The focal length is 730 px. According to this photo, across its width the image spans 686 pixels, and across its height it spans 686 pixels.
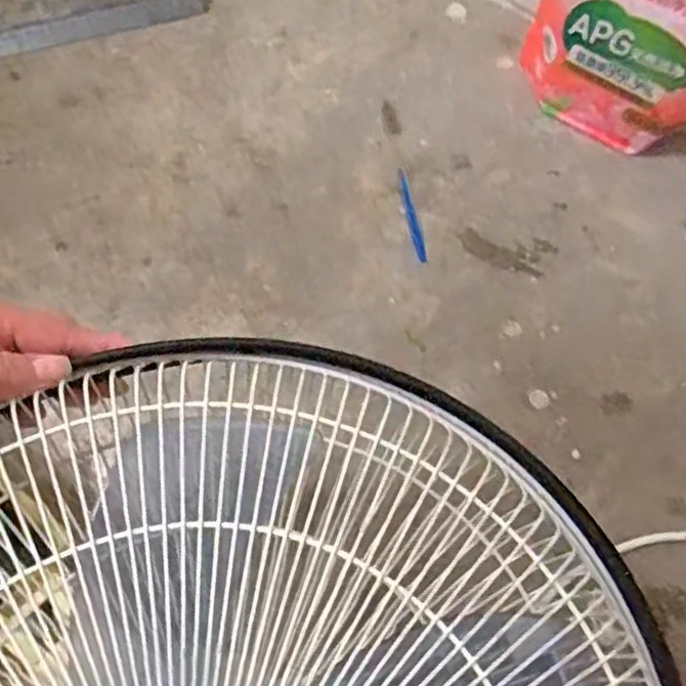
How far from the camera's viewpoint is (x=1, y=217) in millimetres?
655

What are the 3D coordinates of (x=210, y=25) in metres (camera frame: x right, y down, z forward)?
(-0.135, -0.324, 0.743)

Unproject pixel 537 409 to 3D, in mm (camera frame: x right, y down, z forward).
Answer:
(160, 54, 601)

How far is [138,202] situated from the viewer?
664 mm

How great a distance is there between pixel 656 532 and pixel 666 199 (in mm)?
309

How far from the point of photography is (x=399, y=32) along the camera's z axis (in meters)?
0.743

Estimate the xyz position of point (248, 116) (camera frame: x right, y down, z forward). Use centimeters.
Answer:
(-9.1, -21.8, 69.9)

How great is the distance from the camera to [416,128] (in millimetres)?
689

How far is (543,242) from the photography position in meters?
0.656

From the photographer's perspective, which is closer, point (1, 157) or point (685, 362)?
point (685, 362)

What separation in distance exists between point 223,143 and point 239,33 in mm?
134

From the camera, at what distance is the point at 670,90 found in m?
0.610

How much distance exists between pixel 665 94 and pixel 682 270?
152mm

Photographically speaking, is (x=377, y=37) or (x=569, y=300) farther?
(x=377, y=37)

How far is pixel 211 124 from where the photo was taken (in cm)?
69.4

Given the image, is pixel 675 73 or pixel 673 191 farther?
pixel 673 191

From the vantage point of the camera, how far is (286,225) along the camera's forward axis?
65.6cm

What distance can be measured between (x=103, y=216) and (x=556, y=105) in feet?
1.417

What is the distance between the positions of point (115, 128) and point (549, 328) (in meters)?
0.445

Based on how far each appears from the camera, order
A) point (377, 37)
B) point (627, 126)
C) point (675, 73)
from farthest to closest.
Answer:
point (377, 37), point (627, 126), point (675, 73)

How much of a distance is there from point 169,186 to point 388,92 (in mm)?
232

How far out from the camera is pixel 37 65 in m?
0.715

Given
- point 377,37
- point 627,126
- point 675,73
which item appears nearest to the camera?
point 675,73
